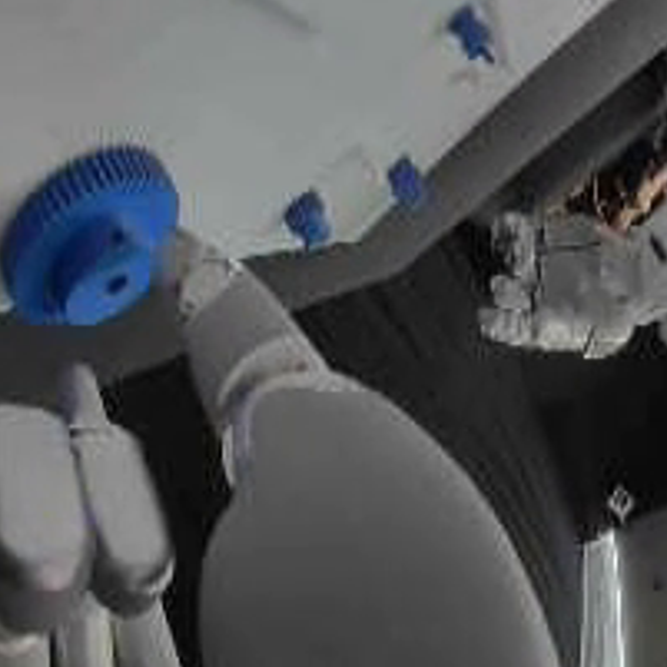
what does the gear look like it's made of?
it looks like it's made of blue plastic.
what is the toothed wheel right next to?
the tip of a robot finger
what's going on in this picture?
a grey robot hand is beside a blue gear at the edge of a whitish surface with a few small blue parts on it, and another robotic-looking hand is off to the right.
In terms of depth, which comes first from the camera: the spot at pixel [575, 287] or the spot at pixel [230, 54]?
the spot at pixel [230, 54]
